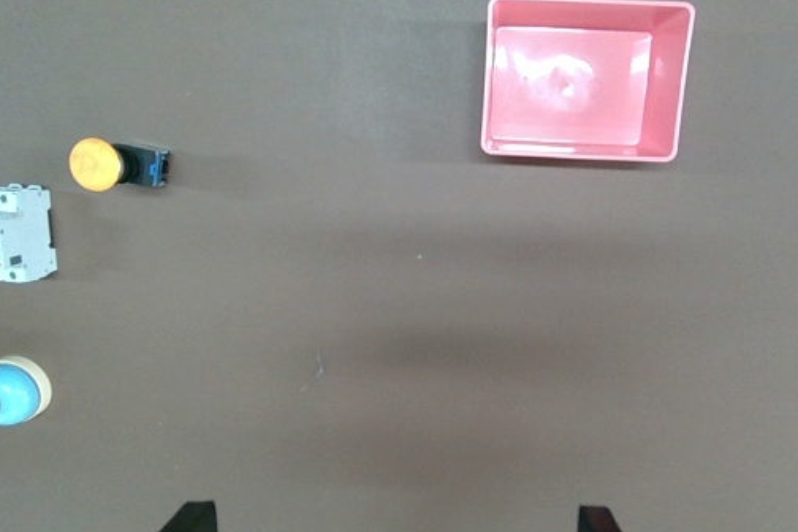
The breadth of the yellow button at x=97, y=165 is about 0.040 meters.
